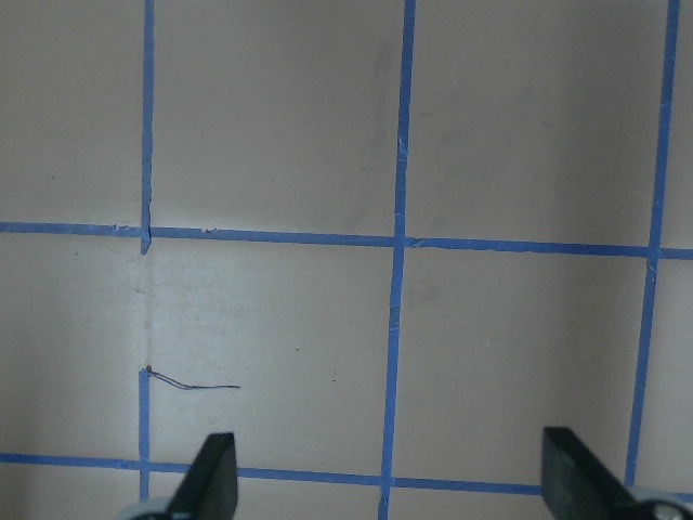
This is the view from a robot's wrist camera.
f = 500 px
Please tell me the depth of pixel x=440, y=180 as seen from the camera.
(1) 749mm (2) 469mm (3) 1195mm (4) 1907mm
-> (2)
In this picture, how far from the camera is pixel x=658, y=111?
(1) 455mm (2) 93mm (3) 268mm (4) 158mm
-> (1)
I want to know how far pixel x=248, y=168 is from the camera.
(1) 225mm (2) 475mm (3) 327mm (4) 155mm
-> (2)
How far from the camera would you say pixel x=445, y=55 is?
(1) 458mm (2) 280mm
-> (1)
